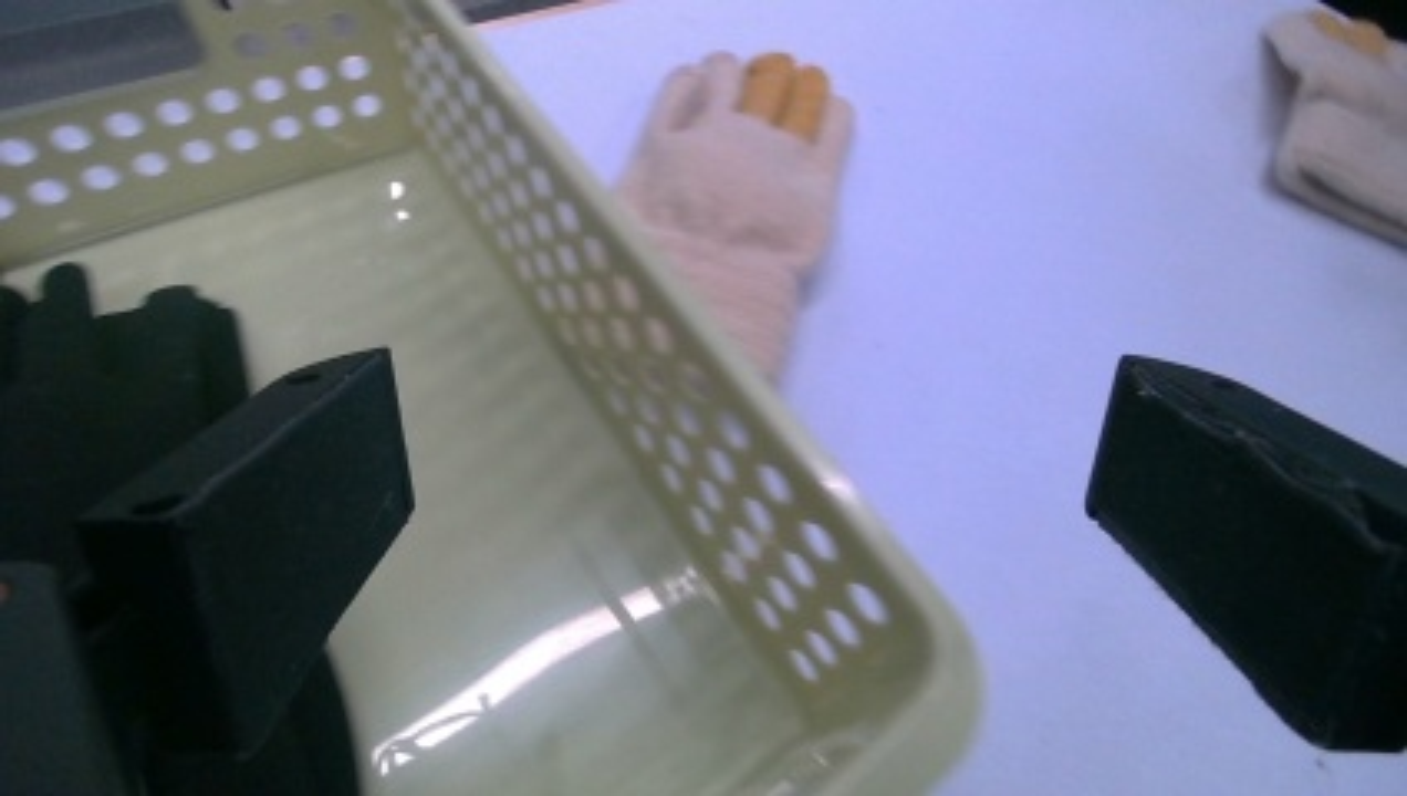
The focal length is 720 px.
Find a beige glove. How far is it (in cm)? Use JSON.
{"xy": [731, 184], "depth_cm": 26.3}
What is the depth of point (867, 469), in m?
0.237
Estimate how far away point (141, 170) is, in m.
0.242
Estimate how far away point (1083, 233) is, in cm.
31.6
